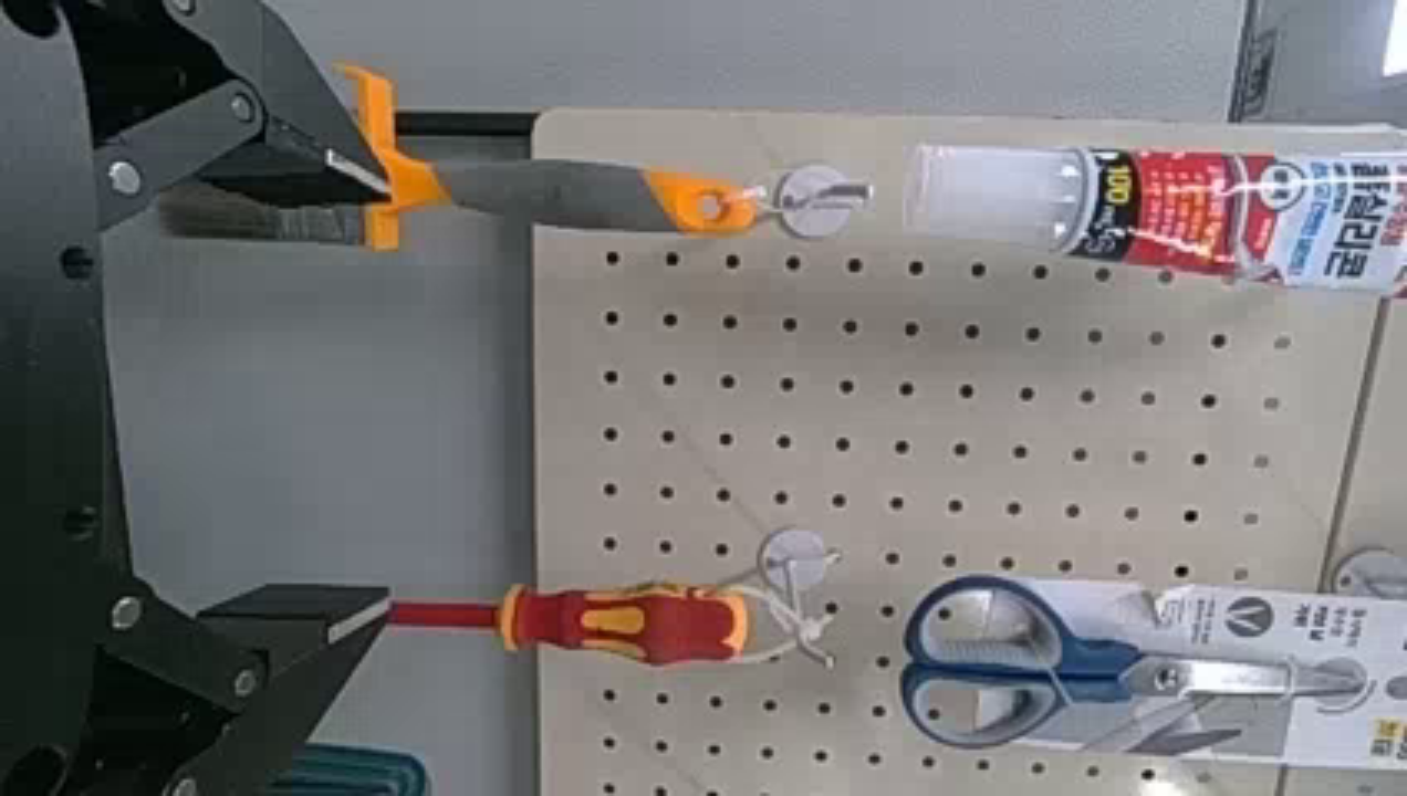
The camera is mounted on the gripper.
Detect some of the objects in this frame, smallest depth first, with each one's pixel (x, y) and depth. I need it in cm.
1. silicone sealant tube: [1292, 220]; 22.7 cm
2. red yellow screwdriver: [655, 625]; 27.8 cm
3. blue scissors: [987, 631]; 28.7 cm
4. beige pegboard: [934, 409]; 34.8 cm

